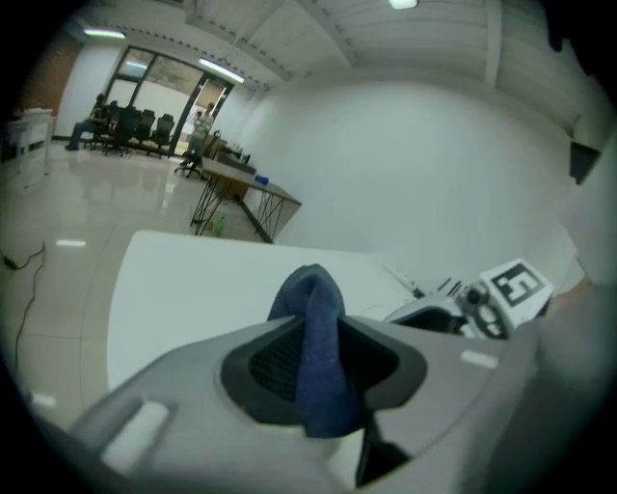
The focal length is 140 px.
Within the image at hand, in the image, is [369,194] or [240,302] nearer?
[240,302]

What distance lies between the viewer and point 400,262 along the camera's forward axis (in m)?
0.94

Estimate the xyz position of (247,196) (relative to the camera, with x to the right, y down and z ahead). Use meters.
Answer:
(-1.211, -0.862, 2.364)

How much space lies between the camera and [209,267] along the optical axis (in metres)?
0.22

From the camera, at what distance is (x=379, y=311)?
0.39 m

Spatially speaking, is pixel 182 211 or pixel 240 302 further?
pixel 182 211

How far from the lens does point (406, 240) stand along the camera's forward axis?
0.93 meters

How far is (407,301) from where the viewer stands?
57.5 centimetres

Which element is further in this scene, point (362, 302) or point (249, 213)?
point (249, 213)

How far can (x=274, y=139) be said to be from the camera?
2.04m

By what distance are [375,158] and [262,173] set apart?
1.75 m

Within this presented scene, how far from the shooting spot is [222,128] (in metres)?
2.95

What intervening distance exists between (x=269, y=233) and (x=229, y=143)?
369.3cm

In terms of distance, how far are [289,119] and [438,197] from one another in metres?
2.35

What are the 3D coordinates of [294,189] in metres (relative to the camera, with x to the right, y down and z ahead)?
(-0.249, -0.651, 1.633)

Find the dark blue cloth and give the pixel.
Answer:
[310,319]

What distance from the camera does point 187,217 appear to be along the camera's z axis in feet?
4.69

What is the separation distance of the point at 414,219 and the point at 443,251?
29.8 cm
